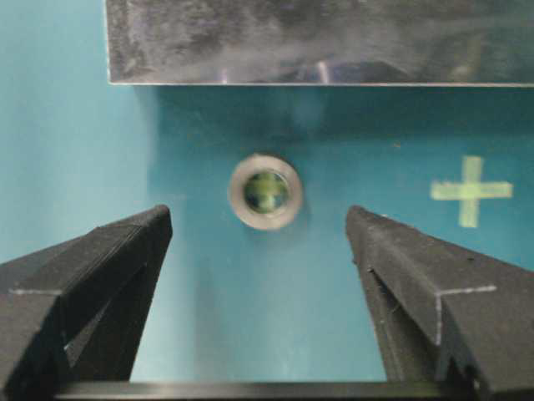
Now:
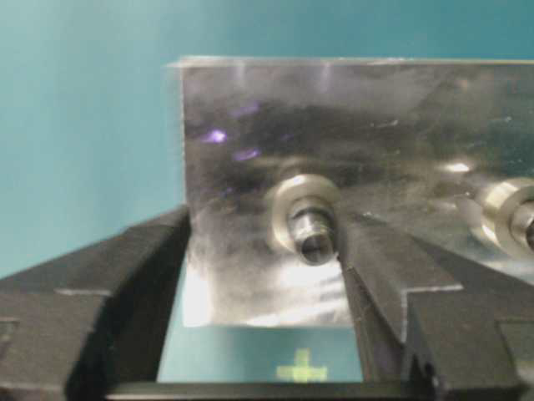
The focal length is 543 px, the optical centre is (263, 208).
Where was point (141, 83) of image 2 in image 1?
out of view
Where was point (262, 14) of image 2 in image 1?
out of view
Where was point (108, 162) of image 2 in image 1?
out of view
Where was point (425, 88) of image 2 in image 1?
out of view
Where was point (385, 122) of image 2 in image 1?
out of view
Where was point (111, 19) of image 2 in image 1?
out of view
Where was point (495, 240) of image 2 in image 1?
out of view
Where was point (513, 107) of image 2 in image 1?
out of view
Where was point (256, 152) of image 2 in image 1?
out of view
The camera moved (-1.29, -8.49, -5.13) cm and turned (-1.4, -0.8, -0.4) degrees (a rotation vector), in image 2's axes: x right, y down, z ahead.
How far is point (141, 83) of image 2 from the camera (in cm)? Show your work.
Match in image 1: out of view, so can't triangulate
Depth: about 20.8 cm
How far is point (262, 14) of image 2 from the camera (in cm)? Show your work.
Match in image 1: out of view, so can't triangulate
Depth: about 20.0 cm
